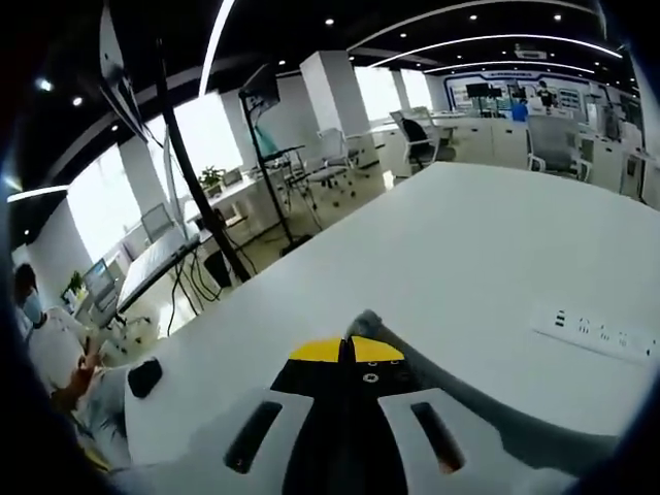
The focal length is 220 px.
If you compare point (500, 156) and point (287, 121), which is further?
point (287, 121)

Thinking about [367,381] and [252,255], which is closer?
[367,381]

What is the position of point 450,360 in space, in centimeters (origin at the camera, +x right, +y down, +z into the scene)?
(11.1, 12.3, 17.9)

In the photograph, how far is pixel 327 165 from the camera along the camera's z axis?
2827 mm

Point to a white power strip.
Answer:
(603, 335)

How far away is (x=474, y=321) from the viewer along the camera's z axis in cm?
20.6

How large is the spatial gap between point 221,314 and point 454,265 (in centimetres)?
40.7

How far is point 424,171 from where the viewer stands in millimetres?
701

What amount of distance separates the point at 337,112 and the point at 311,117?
964 mm

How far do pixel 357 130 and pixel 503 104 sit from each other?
3680 mm

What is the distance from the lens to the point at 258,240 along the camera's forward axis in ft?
8.72

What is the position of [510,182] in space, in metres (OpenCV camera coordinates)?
(0.479, -0.166, 0.466)

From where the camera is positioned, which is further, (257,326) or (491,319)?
(257,326)

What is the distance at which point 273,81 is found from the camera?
1.14 m

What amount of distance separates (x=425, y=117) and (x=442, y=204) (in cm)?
220.1

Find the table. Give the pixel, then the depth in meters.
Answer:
(464, 248), 0.317 meters

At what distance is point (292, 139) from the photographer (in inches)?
164.26

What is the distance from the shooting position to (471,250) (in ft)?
1.01

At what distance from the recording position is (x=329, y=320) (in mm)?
279
